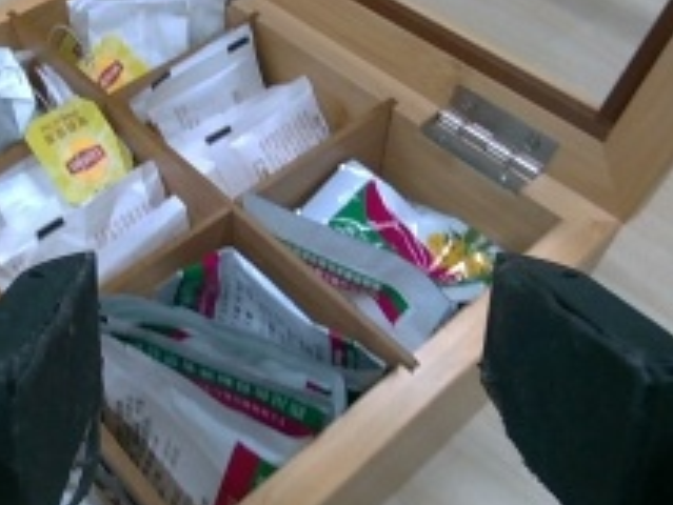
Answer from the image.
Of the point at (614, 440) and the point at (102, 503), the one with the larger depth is the point at (102, 503).
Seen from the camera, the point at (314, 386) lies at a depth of 16.9 centimeters.
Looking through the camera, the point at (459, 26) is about 23.9 centimeters away.
